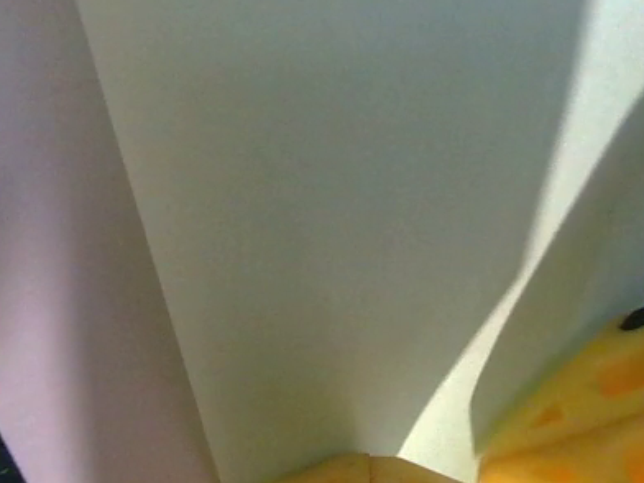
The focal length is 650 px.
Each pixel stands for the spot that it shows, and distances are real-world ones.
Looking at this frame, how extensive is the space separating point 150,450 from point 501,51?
79mm

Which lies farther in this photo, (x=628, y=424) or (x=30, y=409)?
(x=628, y=424)

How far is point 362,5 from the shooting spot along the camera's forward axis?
0.285 feet

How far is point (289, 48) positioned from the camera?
8.1 centimetres

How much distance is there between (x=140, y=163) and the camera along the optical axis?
0.239ft

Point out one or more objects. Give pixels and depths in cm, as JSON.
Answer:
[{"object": "sheet", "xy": [404, 102], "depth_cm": 9.3}]

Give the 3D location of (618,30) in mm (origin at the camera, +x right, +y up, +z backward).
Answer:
(57, 40, -122)

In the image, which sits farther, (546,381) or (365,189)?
(546,381)

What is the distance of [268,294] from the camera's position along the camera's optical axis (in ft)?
0.272

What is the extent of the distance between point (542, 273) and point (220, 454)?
6.5 cm

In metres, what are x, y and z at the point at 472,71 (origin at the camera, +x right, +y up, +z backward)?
(0.023, 0.026, -0.100)

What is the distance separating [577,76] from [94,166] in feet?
0.284

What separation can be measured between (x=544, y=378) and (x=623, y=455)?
2.9 cm

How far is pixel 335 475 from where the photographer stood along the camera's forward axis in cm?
8.3

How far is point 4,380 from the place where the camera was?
6.6 centimetres

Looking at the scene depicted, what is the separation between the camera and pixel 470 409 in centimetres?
10.7

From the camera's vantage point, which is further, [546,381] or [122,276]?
[546,381]

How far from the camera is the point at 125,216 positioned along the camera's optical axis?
72 millimetres
